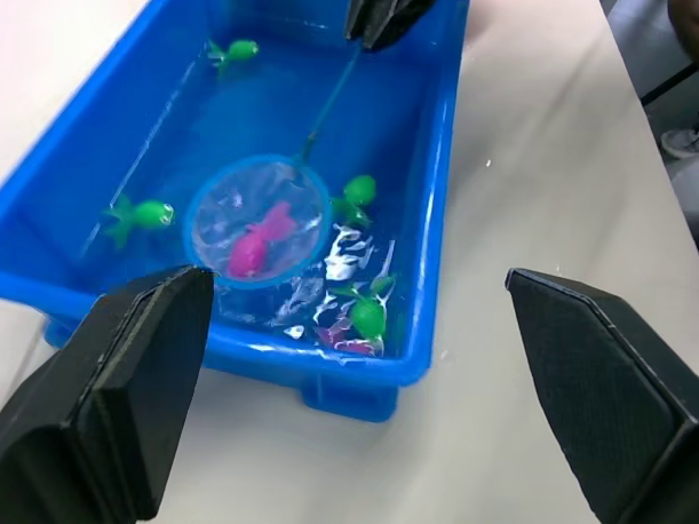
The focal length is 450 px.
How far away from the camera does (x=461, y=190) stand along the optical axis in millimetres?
299

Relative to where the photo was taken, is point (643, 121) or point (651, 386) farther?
point (643, 121)

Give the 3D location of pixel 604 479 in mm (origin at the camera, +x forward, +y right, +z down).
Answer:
(70, 40, 34)

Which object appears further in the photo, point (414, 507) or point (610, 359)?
point (414, 507)

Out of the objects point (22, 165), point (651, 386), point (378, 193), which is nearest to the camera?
point (651, 386)

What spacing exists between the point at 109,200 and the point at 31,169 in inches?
1.98

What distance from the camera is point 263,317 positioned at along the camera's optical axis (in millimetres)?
219

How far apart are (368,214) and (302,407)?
11.0 cm

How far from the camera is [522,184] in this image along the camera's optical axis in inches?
11.95

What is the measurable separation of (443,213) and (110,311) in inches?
5.87

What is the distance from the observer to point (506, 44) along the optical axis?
0.392m

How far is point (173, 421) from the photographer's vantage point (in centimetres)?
7.4

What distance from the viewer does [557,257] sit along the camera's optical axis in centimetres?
27.2

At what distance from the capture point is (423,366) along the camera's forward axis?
6.24 inches

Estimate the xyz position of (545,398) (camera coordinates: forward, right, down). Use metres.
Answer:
(0.088, 0.038, 0.027)

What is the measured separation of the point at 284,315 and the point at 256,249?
35mm

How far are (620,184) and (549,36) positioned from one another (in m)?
0.178

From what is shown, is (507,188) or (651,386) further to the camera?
(507,188)

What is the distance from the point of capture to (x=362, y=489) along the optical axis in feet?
0.674

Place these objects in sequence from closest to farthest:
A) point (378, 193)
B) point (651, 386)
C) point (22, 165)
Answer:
point (651, 386) < point (22, 165) < point (378, 193)

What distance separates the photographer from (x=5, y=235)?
0.586 ft

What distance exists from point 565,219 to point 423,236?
0.149 m

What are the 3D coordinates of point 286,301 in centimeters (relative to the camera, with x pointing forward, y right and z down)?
(22.4, -3.2, 2.0)
